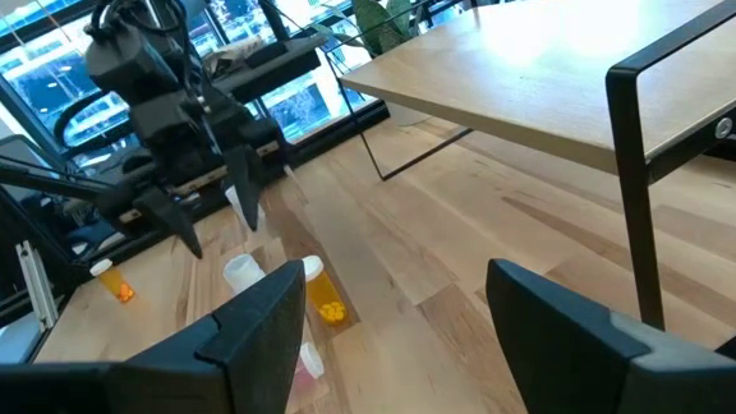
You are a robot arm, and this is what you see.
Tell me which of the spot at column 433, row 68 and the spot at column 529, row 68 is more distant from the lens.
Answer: spot at column 433, row 68
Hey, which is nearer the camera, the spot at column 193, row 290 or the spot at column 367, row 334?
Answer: spot at column 367, row 334
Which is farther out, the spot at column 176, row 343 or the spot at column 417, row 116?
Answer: spot at column 417, row 116
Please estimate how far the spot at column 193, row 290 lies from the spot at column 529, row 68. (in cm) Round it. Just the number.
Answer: 46
